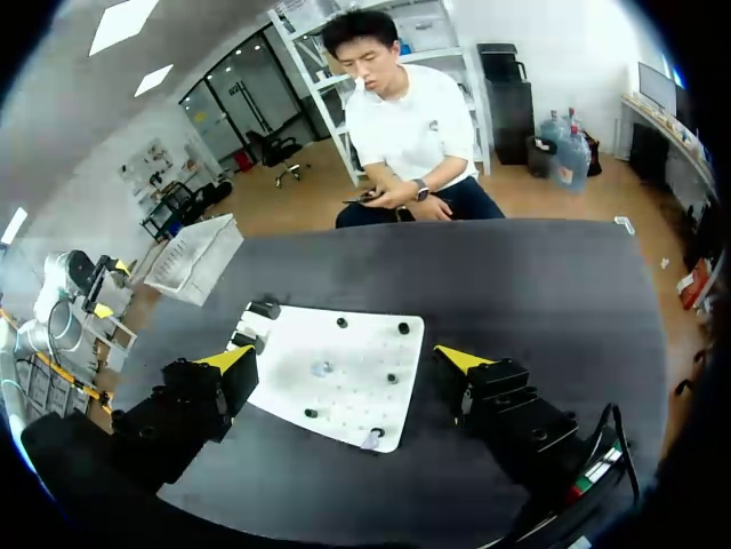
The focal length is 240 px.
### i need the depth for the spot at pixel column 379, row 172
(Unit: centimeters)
82 cm

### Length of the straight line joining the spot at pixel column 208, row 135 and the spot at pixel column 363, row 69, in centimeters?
497 cm

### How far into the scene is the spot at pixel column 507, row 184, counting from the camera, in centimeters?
146 cm

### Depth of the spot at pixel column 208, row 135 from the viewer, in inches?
150 in

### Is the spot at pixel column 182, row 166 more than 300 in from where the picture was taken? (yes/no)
No

